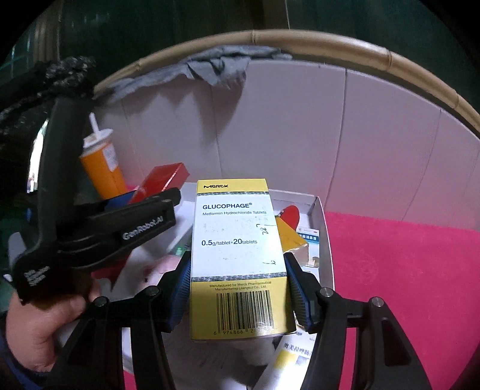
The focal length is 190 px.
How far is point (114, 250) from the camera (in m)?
0.082
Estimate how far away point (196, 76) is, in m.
0.221
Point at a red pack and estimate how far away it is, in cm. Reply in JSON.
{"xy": [162, 180], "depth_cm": 19.3}
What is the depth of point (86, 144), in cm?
25.3
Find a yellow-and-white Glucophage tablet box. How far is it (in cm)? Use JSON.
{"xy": [237, 240], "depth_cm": 11.3}
